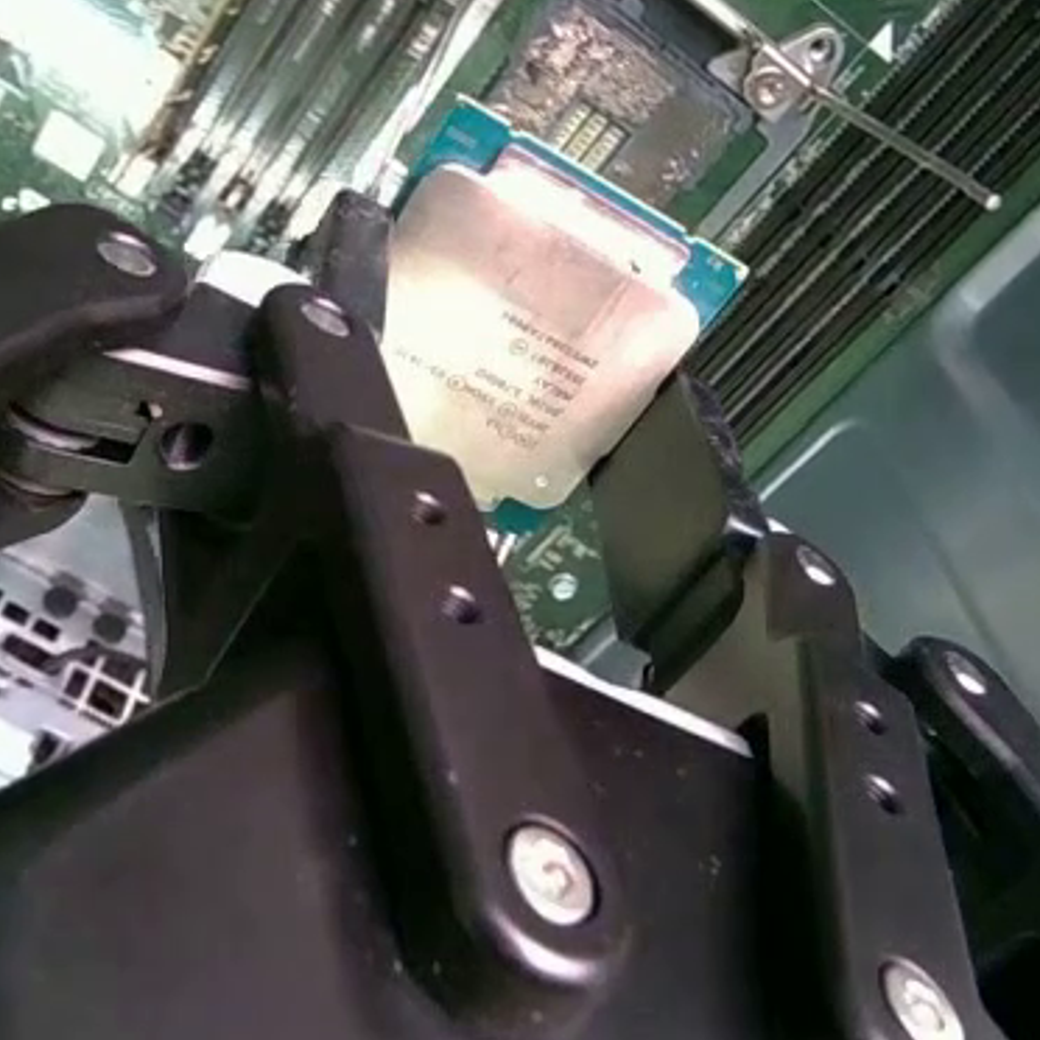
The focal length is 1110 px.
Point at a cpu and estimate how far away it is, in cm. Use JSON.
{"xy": [543, 353], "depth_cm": 15.3}
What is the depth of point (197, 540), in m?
0.113
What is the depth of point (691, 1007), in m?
0.069
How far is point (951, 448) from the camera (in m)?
0.235
